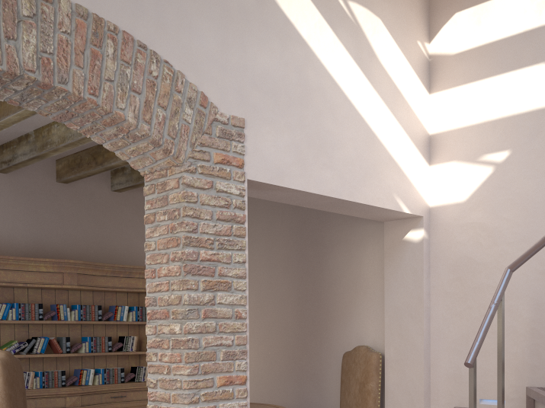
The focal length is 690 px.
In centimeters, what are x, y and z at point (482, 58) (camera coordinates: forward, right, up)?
(531, 155, 105)

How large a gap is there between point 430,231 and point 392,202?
508mm

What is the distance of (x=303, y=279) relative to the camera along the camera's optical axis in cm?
636

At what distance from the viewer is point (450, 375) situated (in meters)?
5.07

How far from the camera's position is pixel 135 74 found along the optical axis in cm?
375

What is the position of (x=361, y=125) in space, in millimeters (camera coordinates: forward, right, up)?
(4980, 623, 532)

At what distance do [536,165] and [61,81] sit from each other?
10.3 feet

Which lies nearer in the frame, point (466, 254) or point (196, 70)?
point (196, 70)

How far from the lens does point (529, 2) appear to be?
5.10 m

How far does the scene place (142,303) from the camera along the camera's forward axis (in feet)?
22.3

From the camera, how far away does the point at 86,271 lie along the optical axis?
624 centimetres

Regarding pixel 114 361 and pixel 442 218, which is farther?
pixel 114 361

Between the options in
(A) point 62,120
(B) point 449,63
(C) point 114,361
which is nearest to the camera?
(A) point 62,120

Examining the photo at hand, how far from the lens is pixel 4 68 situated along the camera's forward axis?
330 centimetres

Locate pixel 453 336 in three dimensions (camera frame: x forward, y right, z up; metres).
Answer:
(5.11, 1.38, -0.99)

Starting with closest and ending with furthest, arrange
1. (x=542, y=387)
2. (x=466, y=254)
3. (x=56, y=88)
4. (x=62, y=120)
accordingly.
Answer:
(x=56, y=88), (x=62, y=120), (x=542, y=387), (x=466, y=254)

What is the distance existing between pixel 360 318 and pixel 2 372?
2.80m

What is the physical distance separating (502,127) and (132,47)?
2.70 m

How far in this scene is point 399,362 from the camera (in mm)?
5331

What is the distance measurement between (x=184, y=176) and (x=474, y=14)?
2802mm

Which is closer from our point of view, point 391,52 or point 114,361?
point 391,52

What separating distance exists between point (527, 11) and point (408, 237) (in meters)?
1.78

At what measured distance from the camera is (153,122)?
12.4 ft
